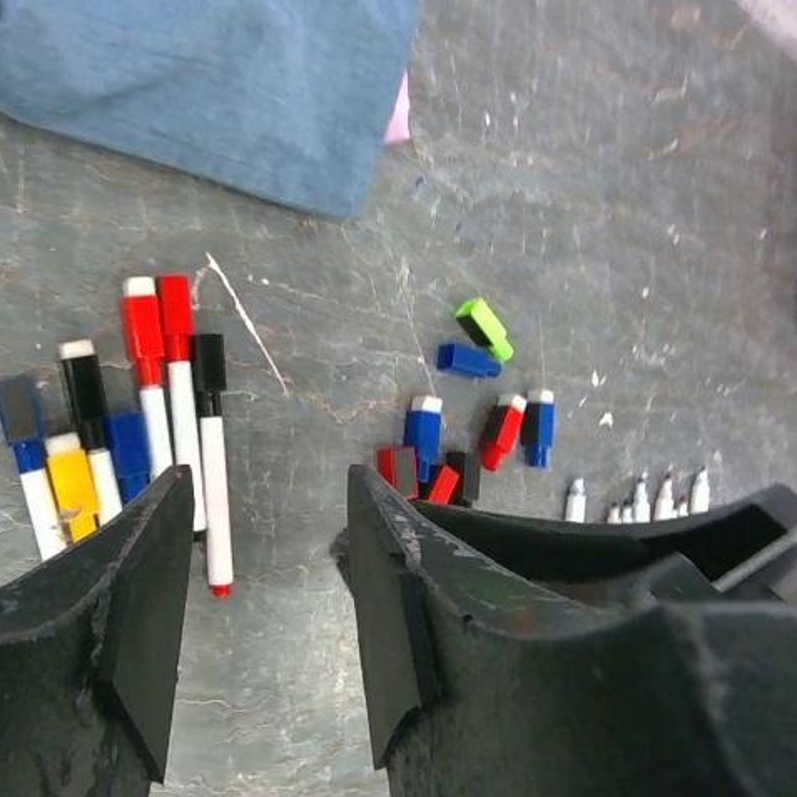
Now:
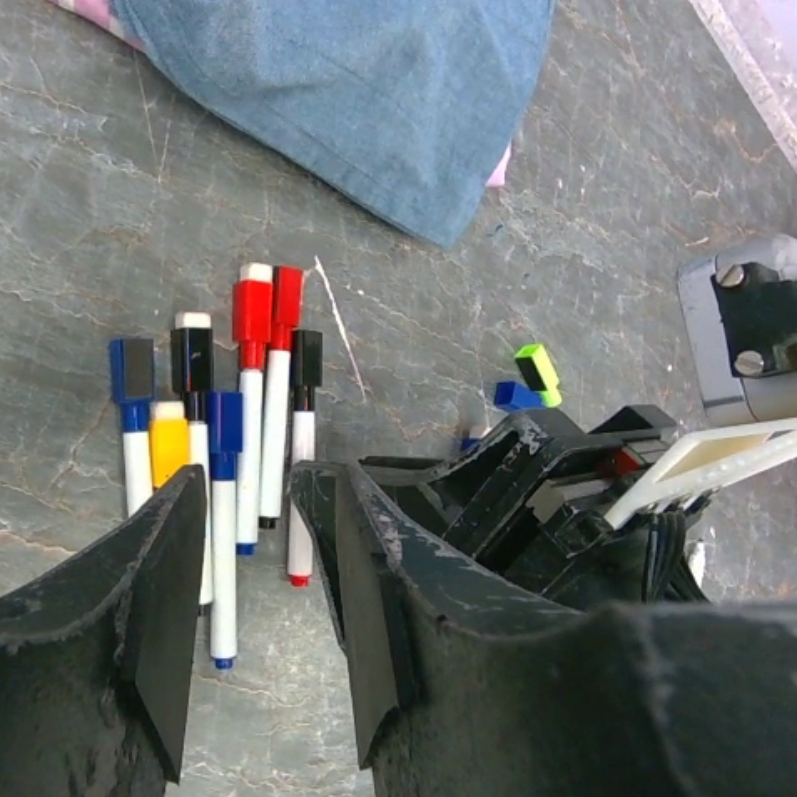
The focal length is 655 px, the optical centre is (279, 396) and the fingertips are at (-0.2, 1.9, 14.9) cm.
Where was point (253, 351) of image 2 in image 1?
[147, 367]
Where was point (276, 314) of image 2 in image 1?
[165, 326]
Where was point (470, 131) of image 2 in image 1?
[351, 91]
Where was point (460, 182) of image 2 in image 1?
[350, 148]
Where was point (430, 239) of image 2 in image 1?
[329, 213]
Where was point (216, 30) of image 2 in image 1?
[16, 53]
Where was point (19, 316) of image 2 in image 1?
out of view
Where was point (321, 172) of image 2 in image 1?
[190, 168]
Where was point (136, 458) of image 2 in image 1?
[36, 497]
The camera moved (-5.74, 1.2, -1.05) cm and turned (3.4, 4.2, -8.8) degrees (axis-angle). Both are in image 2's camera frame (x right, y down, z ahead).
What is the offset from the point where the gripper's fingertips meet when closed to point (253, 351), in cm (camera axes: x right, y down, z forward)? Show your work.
Match in image 1: (147, 367)
Lens distortion: small
Corrected for the turn = (147, 367) rotated by (-3.4, -4.2, 8.8) degrees = (100, 382)
Shift in x = 100 - 253 = -153 px
Pixels from centre = 100 - 279 = -179 px
Depth = (focal length * move right - pixels from centre * move ahead) / shift = (655 * (-5.74) - (-179) * (-1.05)) / (-153) = (-3759.7 - 187.95) / (-153) = -3947.65 / (-153) = 25.8 cm
Right of the camera = (x - centre x) * depth / focal length = (253 - 279) * 25.8 / 655 = -1.0 cm
Down from the camera = (y - centre y) * depth / focal length = (351 - 396) * 25.8 / 655 = -1.8 cm
Offset = (right, down, depth) - fingertips = (-1.0, -1.8, 25.8) - (-0.2, 1.9, 14.9) = (-0.8, -3.7, 10.9) cm
Between the fingers? no
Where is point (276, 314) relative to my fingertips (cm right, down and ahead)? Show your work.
Match in image 1: (165, 326)
Lens distortion: small
Corrected for the turn = (165, 326) rotated by (-3.4, -4.2, 8.8) degrees = (125, 344)
Shift in x = 125 - 276 = -151 px
Pixels from centre = 125 - 279 = -154 px
Depth = (focal length * move right - pixels from centre * move ahead) / shift = (655 * (-5.74) - (-154) * (-1.05)) / (-151) = (-3759.7 - 161.7) / (-151) = -3921.4 / (-151) = 26.0 cm
Right of the camera = (x - centre x) * depth / focal length = (276 - 279) * 26.0 / 655 = -0.1 cm
Down from the camera = (y - centre y) * depth / focal length = (314 - 396) * 26.0 / 655 = -3.3 cm
Offset = (right, down, depth) - fingertips = (-0.1, -3.3, 26.0) - (-0.2, 1.9, 14.9) = (0.1, -5.2, 11.1) cm
Between the fingers? no
